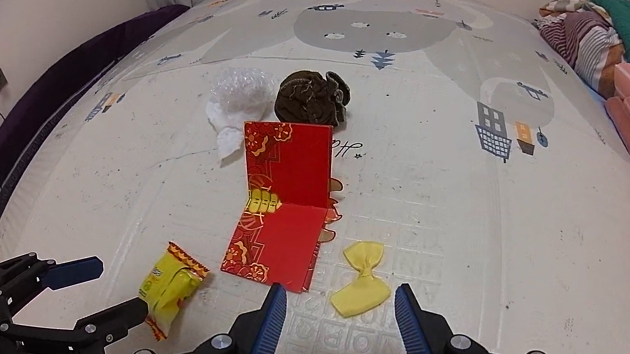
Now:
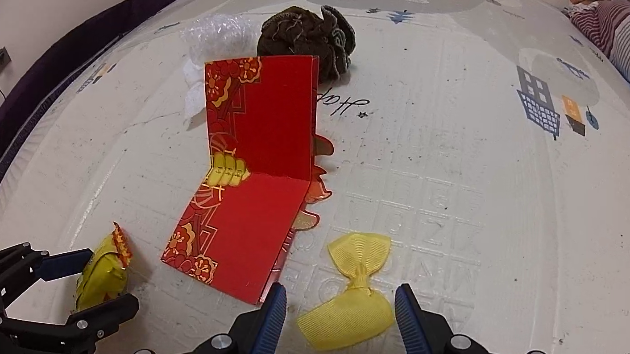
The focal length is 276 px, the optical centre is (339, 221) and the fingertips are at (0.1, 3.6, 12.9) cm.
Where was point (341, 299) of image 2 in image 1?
[355, 284]
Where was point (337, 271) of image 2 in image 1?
[350, 266]
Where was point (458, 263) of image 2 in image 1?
[428, 257]
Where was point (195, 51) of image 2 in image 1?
[223, 102]
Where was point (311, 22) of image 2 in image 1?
[318, 85]
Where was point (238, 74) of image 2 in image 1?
[274, 134]
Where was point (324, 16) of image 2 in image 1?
[328, 81]
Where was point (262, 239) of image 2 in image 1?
[298, 249]
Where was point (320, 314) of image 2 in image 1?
[342, 294]
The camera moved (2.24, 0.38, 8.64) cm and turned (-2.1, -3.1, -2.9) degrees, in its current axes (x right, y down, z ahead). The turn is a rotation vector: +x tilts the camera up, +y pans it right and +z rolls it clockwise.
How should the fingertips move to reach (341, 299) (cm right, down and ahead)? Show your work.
Same point in image 1: (355, 284)
Lens distortion: small
Without the rotation = (355, 284) rotated by (2.1, 3.1, 2.9) degrees = (367, 275)
Parallax in x = 367 − 341 = 26 px
Pixels from centre = 367 − 339 = 28 px
Depth = (focal length × move right − pixels from centre × move ahead) ÷ parallax = (276 × 2.24 − 28 × 8.64) ÷ 26 = (618.24 − 241.92) ÷ 26 = 376.32 ÷ 26 = 14.5 cm
Right of the camera ≈ 0.1 cm
Down from the camera ≈ 4.3 cm
From the fingertips = (right, down, depth) − fingertips = (0.1, 4.3, 14.5) − (0.1, 3.6, 12.9) = (0.0, 0.7, 1.6) cm
Between the fingers? maybe
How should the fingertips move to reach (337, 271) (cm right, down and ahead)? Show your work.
Same point in image 1: (350, 266)
Lens distortion: small
Without the rotation = (350, 266) rotated by (2.1, 3.1, 2.9) degrees = (363, 257)
Parallax in x = 363 − 337 = 26 px
Pixels from centre = 363 − 339 = 24 px
Depth = (focal length × move right − pixels from centre × move ahead) ÷ parallax = (276 × 2.24 − 24 × 8.64) ÷ 26 = (618.24 − 207.36) ÷ 26 = 410.88 ÷ 26 = 15.8 cm
Right of the camera = (x − centre x) × depth ÷ focal length = (337 − 339) × 15.8 ÷ 276 = -0.1 cm
Down from the camera = (y − centre y) × depth ÷ focal length = (271 − 221) × 15.8 ÷ 276 = 2.9 cm
From the fingertips = (right, down, depth) − fingertips = (-0.1, 2.9, 15.8) − (0.1, 3.6, 12.9) = (-0.2, -0.7, 2.9) cm
Between the fingers? no
